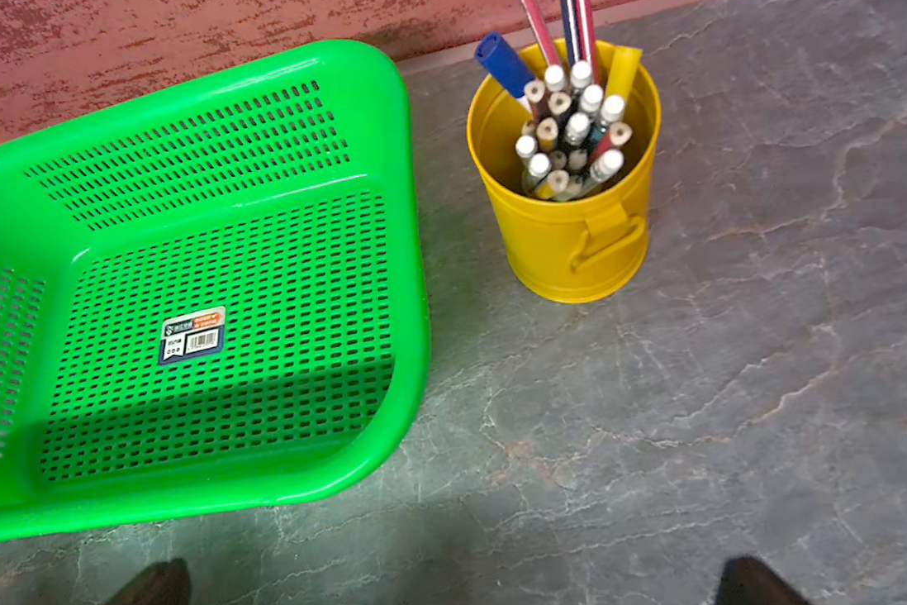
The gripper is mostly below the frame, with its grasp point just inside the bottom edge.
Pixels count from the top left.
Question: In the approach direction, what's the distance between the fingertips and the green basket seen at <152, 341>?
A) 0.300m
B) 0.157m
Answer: A

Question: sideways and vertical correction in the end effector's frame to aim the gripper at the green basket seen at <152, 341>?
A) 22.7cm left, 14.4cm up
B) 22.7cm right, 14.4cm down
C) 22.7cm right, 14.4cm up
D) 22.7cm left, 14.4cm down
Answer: D

